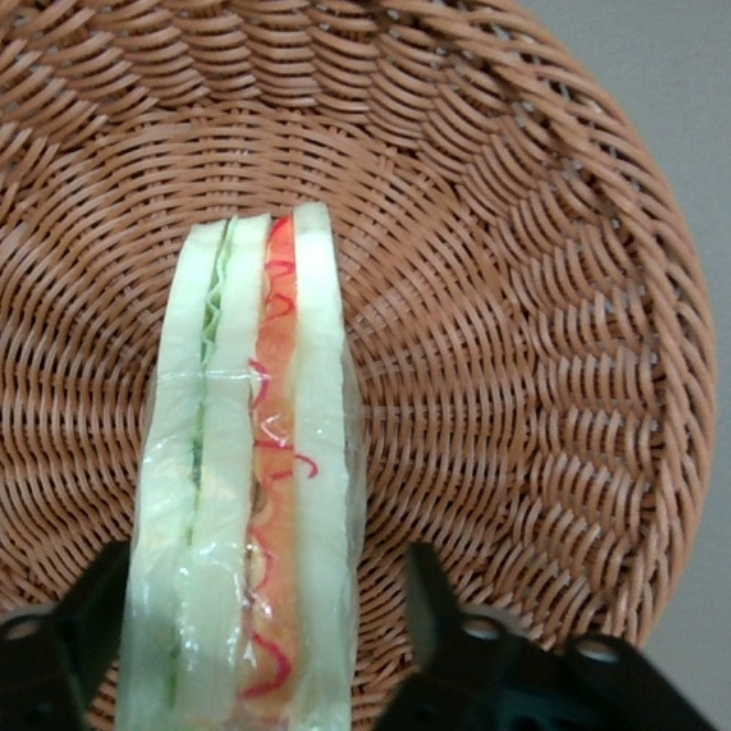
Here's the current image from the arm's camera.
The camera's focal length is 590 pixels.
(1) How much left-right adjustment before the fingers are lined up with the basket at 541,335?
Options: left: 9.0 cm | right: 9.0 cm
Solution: right: 9.0 cm
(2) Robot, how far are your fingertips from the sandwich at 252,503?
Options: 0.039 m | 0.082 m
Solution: 0.039 m
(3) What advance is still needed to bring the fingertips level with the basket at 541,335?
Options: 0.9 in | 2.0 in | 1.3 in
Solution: 2.0 in
